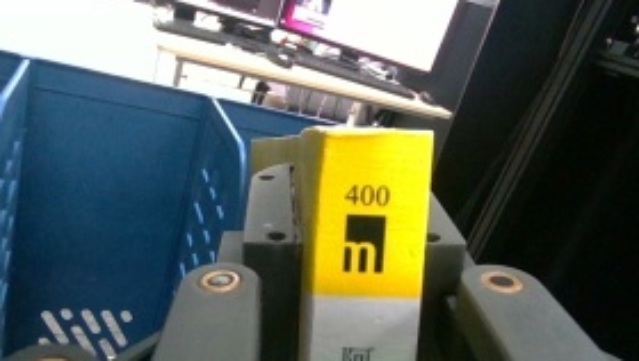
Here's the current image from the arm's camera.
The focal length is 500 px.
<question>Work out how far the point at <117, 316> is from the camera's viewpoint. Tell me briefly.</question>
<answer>Roughly 0.9 ft.</answer>
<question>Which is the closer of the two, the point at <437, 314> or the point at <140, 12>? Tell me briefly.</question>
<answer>The point at <437, 314> is in front.</answer>
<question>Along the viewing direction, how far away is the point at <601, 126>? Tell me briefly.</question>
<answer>It's 4.6 ft away.</answer>
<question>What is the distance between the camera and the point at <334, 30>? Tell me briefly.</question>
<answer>6.2 ft, roughly.</answer>
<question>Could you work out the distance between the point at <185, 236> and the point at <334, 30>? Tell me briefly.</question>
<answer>approx 5.7 ft</answer>
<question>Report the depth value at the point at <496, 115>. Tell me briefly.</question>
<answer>The camera is 5.3 ft from the point at <496, 115>.</answer>
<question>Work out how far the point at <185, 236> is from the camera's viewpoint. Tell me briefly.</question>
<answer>0.8 ft from the camera.</answer>
